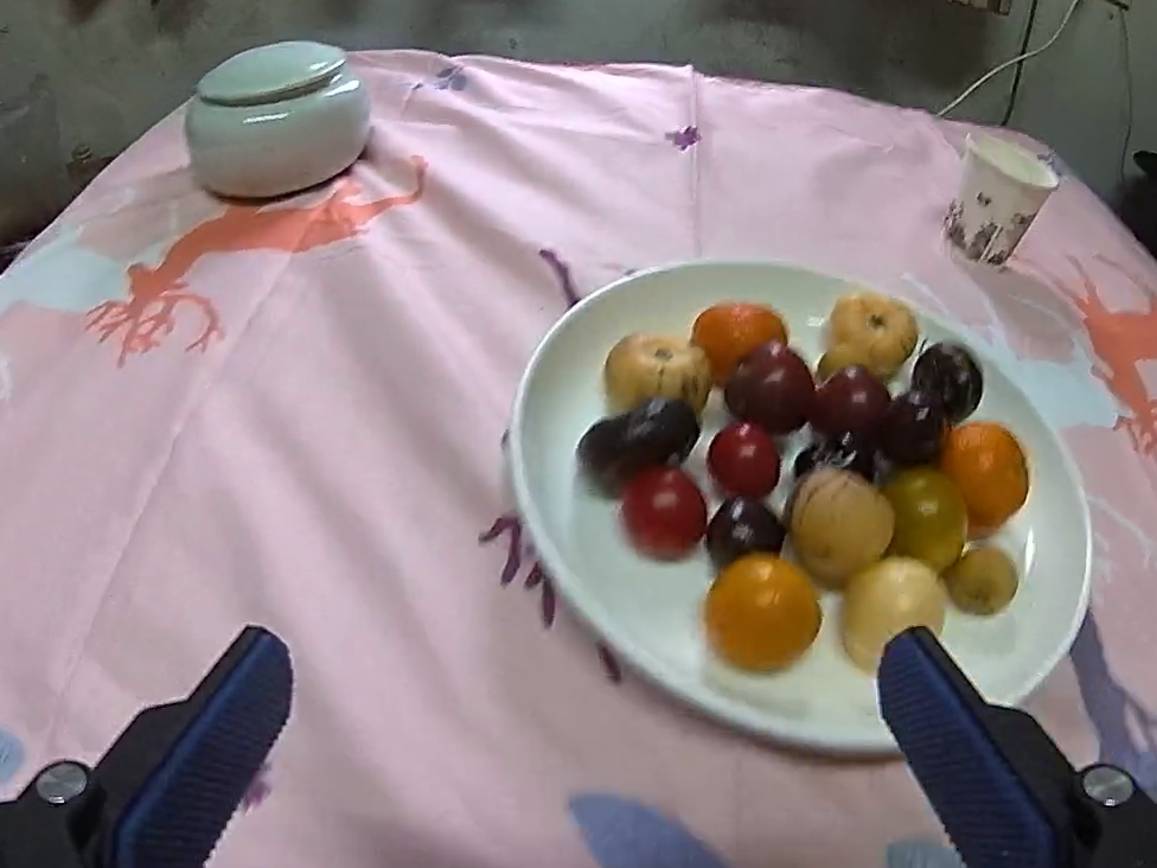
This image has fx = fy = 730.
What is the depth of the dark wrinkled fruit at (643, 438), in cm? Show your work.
Real span: about 4.7 cm
Edges: (583, 471), (694, 412)
Span in pixels = sqrt((694 - 583)^2 + (471 - 412)^2) = 126 px
Depth = focal length * real span / span in pixels = 730 * 4.7 / 126 = 27.2 cm
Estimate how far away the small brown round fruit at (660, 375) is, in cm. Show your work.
Real span: about 4.5 cm
Edges: (603, 372), (711, 378)
Span in pixels = sqrt((711 - 603)^2 + (378 - 372)^2) = 108 px
Depth = focal length * real span / span in pixels = 730 * 4.5 / 108 = 30.4 cm
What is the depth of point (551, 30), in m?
1.029
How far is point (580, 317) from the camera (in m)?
0.325
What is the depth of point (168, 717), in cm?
7.9
